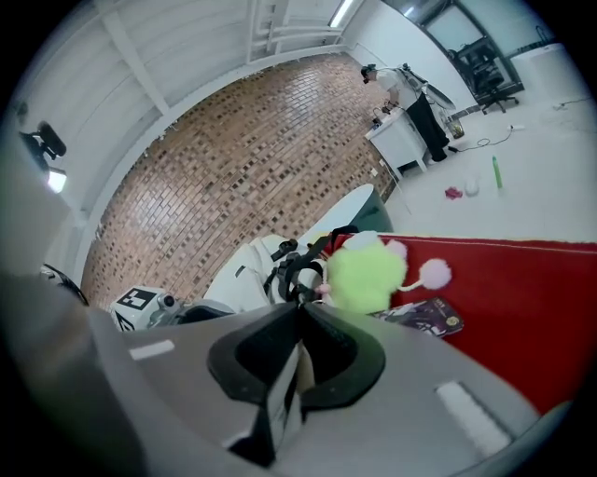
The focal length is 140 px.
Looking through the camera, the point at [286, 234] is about 1.34 m away.
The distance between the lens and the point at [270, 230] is 1.30 m.
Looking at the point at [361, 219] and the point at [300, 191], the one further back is the point at [300, 191].
